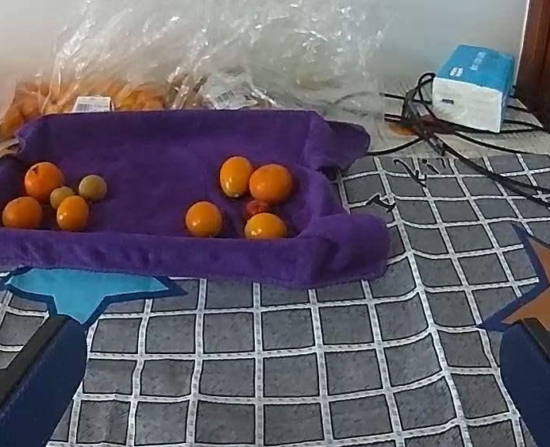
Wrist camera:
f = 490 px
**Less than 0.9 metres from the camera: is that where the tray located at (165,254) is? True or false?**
True

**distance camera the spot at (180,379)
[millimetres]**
321 millimetres

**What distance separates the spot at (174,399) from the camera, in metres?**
0.309 metres

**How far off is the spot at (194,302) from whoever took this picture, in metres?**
0.375 metres

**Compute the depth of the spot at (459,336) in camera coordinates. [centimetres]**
32.8 centimetres

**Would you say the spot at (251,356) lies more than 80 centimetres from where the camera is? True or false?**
False

